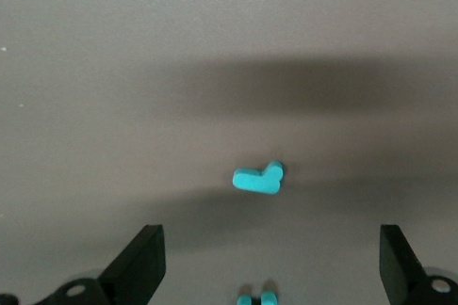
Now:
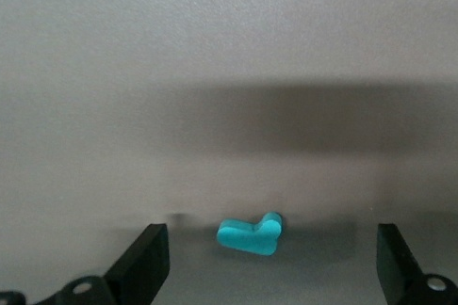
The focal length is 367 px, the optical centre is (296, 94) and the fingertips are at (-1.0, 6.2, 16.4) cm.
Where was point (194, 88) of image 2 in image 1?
[209, 65]
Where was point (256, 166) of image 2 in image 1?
[259, 125]
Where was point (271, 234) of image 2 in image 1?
[275, 178]
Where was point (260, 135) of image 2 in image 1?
[263, 101]
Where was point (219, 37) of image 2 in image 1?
[228, 22]
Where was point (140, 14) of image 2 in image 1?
[163, 6]
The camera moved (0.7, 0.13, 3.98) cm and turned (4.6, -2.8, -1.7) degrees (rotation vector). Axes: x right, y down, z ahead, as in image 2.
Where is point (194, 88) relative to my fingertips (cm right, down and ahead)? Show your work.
In image 1: (209, 65)
Lens distortion: small
With the camera's turn undone = (209, 65) rotated by (-4.6, 2.8, 1.7) degrees = (228, 92)
Parallax in x = 228 - 194 = 34 px
Pixels from centre = 228 - 296 = -68 px
Depth = (focal length * move right - pixels from centre * move ahead) / parallax = (367 * 0.7 - (-68) * 3.98) / 34 = (256.9 - (-270.64)) / 34 = 527.54 / 34 = 15.5 cm
Right of the camera = (x - centre x) * depth / focal length = (194 - 296) * 15.5 / 367 = -4.3 cm
Down from the camera = (y - centre y) * depth / focal length = (88 - 94) * 15.5 / 367 = -0.3 cm
Offset = (right, down, depth) - fingertips = (-4.3, -0.3, 15.5) - (-1.0, 6.2, 16.4) = (-3.3, -6.5, -0.9) cm
Would the fingertips close on that exact spot? no
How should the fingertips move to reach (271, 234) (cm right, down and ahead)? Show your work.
In image 1: (275, 178)
Lens distortion: small
With the camera's turn undone = (275, 178) rotated by (-4.6, 2.8, 1.7) degrees = (290, 209)
Parallax in y = 209 - 234 = -25 px
Pixels from centre = 209 - 94 = 115 px
Depth = (focal length * move down - pixels from centre * move ahead) / parallax = (367 * 0.13 - 115 * 3.98) / (-25) = (47.71 - 457.7) / (-25) = -409.99 / (-25) = 16.4 cm
Right of the camera = (x - centre x) * depth / focal length = (271 - 296) * 16.4 / 367 = -1.1 cm
Down from the camera = (y - centre y) * depth / focal length = (234 - 94) * 16.4 / 367 = 6.3 cm
Offset = (right, down, depth) - fingertips = (-1.1, 6.3, 16.4) - (-1.0, 6.2, 16.4) = (-0.1, 0.1, 0.0) cm
Would the fingertips close on that exact spot? yes
